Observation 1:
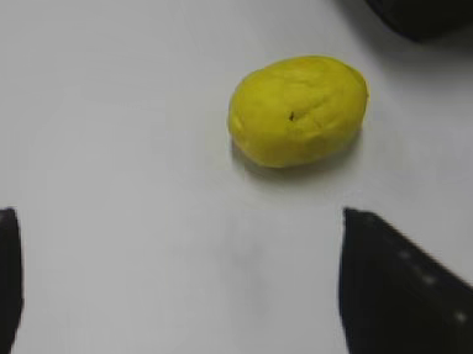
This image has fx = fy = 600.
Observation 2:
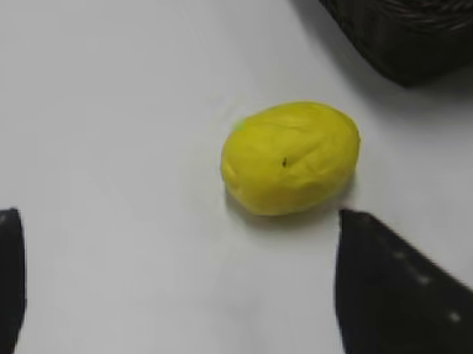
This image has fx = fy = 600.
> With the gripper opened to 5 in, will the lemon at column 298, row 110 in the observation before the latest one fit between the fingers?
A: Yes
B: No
A
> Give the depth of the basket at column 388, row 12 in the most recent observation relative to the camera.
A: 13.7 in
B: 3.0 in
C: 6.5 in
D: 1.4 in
A
